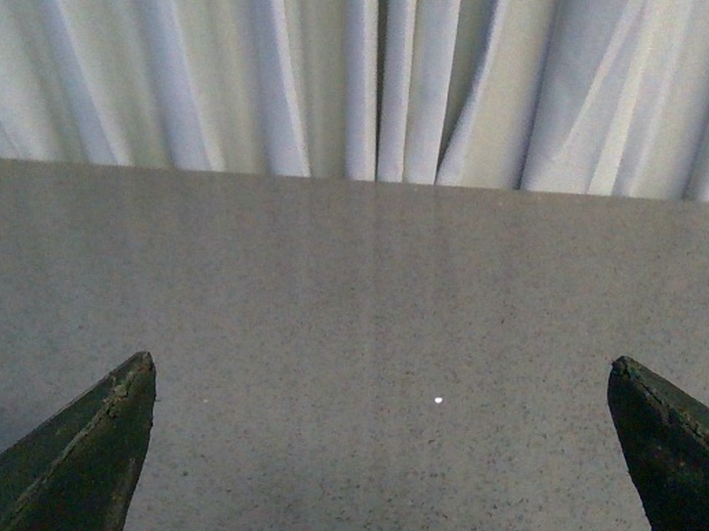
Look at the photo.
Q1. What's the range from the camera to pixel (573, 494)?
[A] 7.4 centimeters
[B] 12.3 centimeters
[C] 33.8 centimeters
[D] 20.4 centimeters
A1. C

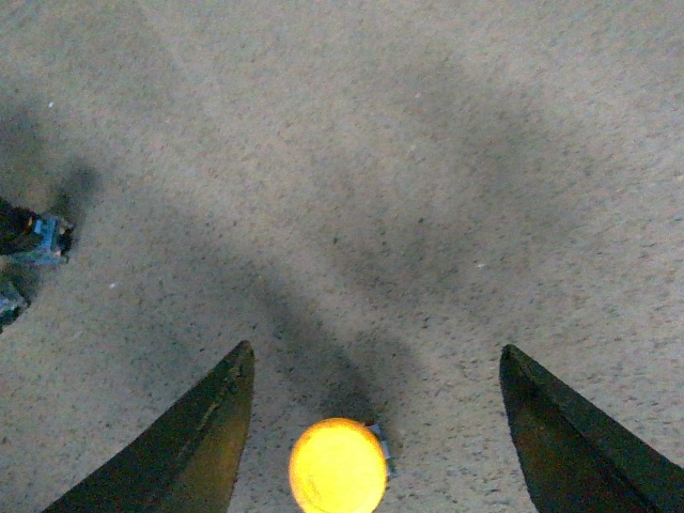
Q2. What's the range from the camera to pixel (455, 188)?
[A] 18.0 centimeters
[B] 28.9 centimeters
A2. B

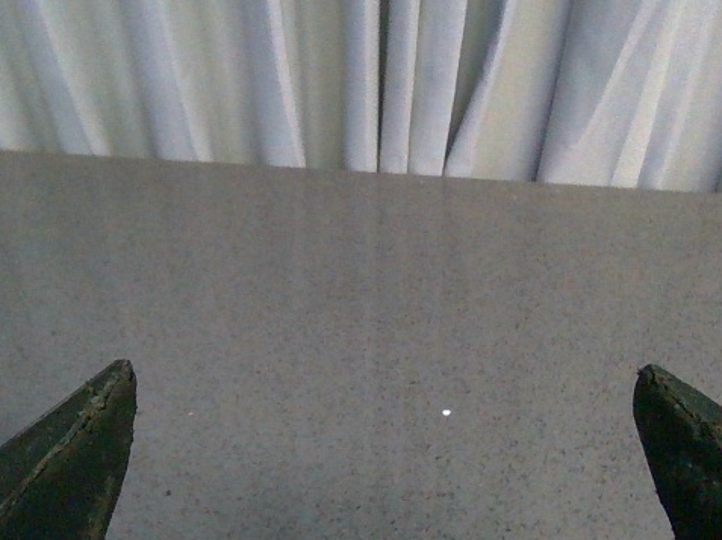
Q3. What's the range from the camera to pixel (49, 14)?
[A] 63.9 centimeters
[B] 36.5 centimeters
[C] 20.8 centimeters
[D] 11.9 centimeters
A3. A

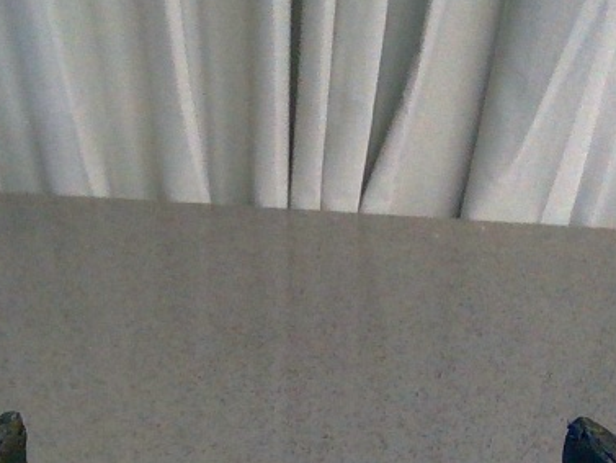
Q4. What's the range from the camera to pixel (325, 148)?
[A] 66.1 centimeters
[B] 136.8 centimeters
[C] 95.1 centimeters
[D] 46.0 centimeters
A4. A

